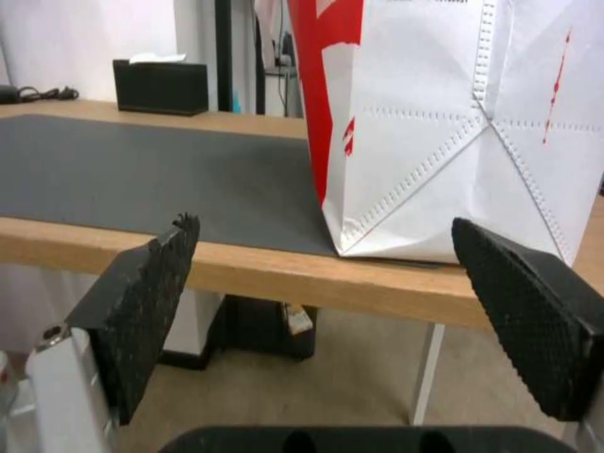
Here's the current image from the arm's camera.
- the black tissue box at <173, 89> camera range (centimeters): 77.5
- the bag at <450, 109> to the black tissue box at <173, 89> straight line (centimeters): 72.1
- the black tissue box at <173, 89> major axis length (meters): 0.229
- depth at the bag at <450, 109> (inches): 9.8
